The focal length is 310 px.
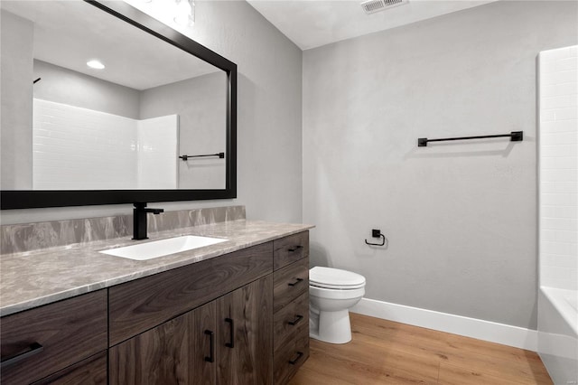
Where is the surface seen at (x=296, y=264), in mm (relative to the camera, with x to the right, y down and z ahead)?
(42, 395, 1689)

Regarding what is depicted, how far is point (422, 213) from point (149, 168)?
1.99 meters

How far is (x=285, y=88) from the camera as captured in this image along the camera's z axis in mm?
2658

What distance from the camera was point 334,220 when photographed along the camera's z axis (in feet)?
9.16

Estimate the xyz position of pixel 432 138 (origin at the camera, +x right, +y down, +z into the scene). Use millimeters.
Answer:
(1114, -418, 2387)

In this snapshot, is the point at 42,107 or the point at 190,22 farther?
the point at 190,22

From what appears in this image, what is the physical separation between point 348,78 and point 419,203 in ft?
4.09

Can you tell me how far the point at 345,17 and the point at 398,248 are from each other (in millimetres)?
1873

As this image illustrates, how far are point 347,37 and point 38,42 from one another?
226cm

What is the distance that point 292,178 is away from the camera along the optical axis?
278 cm

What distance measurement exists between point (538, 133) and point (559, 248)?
762 millimetres

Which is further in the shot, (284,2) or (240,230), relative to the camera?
(284,2)

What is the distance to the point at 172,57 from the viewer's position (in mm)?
1611

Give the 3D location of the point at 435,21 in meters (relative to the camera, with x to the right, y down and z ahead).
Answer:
(1.13, -1.32, 2.37)

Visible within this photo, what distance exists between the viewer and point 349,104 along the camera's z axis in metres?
2.71

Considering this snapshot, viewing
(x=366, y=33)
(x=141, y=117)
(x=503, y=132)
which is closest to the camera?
(x=141, y=117)

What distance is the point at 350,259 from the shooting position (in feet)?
8.91

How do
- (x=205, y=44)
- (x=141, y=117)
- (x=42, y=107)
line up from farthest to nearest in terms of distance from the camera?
1. (x=205, y=44)
2. (x=141, y=117)
3. (x=42, y=107)

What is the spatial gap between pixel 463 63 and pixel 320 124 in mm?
1209

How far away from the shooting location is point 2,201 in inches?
40.1

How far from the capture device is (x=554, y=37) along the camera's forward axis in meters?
2.01

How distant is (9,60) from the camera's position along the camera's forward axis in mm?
1045

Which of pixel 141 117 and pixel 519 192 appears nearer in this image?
pixel 141 117
